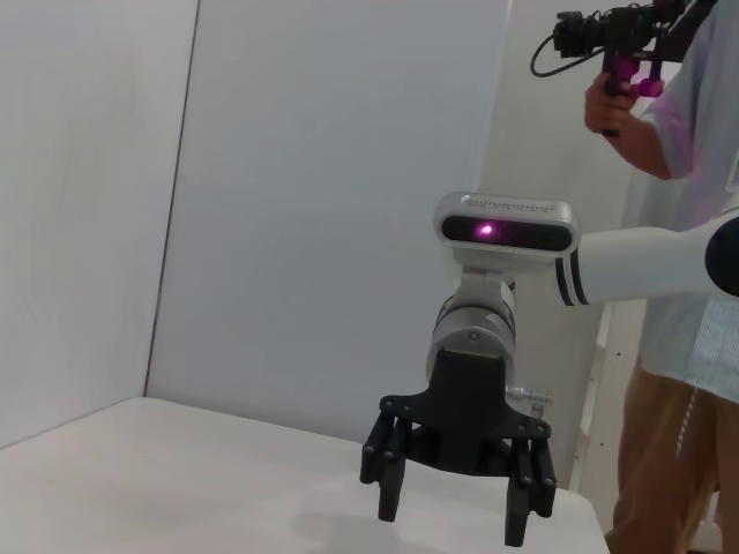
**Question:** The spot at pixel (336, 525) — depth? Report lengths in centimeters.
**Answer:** Approximately 63.1 cm

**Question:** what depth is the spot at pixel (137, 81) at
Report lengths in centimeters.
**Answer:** Approximately 78.8 cm

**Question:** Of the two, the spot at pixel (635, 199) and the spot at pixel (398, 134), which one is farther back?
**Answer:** The spot at pixel (635, 199)

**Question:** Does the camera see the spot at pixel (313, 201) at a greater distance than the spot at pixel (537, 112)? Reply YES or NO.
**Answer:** NO

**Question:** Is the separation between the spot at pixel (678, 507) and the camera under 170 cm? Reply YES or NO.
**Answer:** YES

